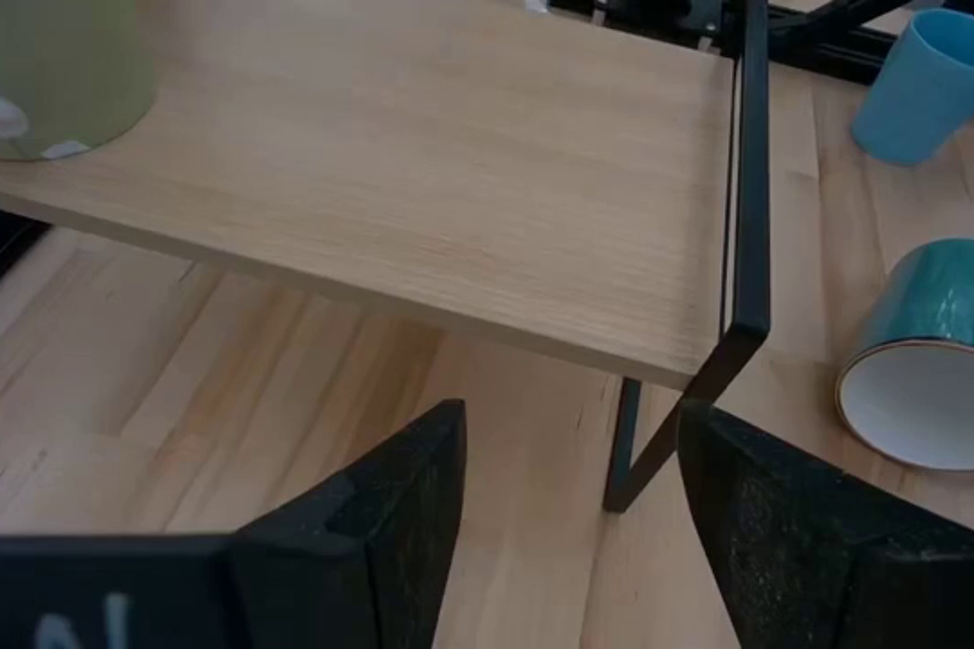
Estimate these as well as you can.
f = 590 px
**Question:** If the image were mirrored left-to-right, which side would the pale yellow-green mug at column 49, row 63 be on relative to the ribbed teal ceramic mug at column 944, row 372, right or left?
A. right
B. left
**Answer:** A

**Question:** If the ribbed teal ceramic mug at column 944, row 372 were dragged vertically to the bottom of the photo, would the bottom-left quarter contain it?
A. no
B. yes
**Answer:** A

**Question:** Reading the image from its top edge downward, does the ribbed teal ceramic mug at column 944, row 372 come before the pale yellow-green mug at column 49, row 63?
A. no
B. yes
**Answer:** A

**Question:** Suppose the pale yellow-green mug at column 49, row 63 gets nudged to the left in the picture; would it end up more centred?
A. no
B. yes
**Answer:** A

